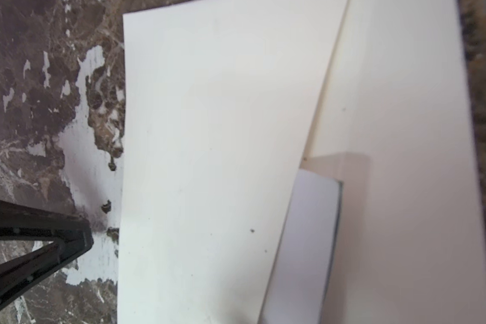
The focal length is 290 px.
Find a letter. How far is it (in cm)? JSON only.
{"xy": [307, 270], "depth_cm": 10.4}
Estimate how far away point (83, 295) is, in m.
0.186
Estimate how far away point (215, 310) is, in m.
0.127
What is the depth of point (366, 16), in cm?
8.7
